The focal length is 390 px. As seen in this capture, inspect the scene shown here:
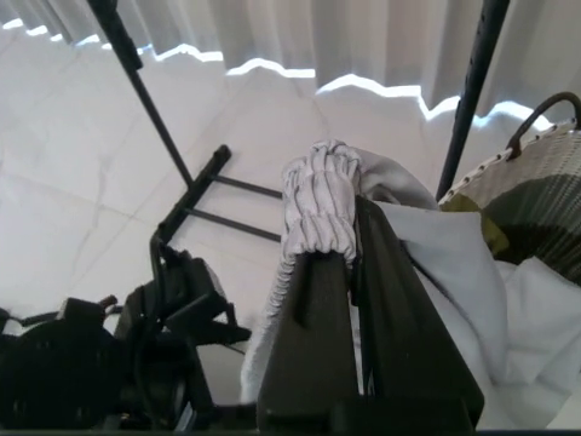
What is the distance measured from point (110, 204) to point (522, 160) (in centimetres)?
115.5

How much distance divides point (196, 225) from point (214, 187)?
14.9cm

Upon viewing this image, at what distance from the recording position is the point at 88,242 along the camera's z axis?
1.189 metres

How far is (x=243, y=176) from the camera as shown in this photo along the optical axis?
4.169ft

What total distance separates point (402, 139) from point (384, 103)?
0.187 m

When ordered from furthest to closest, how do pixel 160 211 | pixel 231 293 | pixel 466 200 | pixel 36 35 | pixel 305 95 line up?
pixel 36 35
pixel 305 95
pixel 160 211
pixel 231 293
pixel 466 200

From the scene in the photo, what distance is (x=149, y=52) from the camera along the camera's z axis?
1.728 meters

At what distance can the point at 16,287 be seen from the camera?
3.700 feet

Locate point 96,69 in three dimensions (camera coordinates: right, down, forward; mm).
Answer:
(-840, -643, 1717)

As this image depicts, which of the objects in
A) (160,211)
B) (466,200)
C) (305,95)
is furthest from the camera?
(305,95)

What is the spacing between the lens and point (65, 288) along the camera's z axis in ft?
3.627

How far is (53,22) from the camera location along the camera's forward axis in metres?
1.844

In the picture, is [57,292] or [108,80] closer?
[57,292]

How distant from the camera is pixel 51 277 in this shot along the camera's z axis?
113.4 centimetres

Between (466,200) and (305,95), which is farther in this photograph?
(305,95)

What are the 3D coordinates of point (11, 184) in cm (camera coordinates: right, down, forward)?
(-95.8, -11.4, 137.3)

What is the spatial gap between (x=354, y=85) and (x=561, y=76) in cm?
65.8

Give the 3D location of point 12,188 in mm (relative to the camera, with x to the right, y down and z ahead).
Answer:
(-947, -101, 1364)

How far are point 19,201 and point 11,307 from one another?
39.7cm

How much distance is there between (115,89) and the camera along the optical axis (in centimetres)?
162.1

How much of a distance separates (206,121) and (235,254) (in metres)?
0.594

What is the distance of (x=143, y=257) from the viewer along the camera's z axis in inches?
44.73
